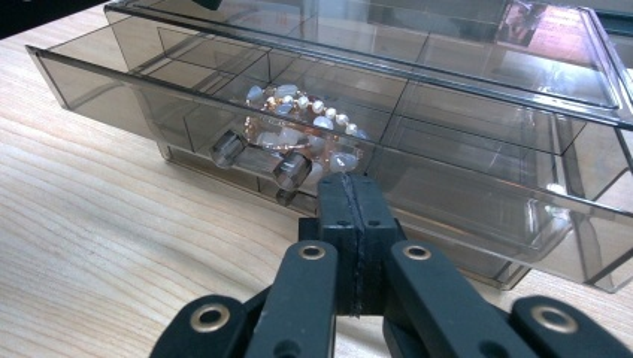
Operator: Find any drawer and give the pixel.
Robot: (314,160)
Operator: How far does pixel (157,327) sit from pixel (96,38)? [meters] Just the number.
Robot: 0.148
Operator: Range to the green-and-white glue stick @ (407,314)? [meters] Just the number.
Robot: not in the image
Operator: From where the camera stands, is pixel (54,206) or pixel (345,261) closer?
Robot: pixel (345,261)
Operator: What's the depth of the knobs @ (291,170) in this frame? [meters] Just the number.
Robot: 0.123
